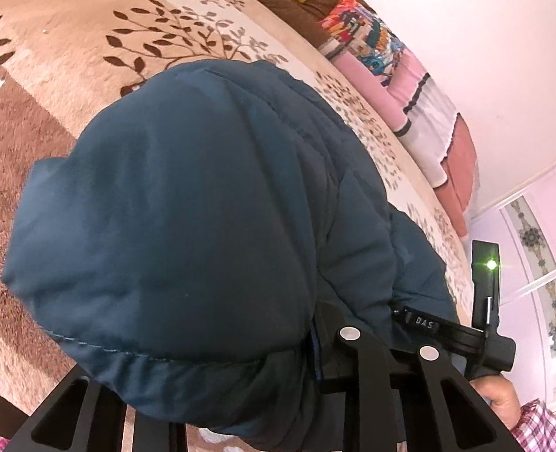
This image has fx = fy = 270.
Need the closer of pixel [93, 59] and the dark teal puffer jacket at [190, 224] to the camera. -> the dark teal puffer jacket at [190, 224]
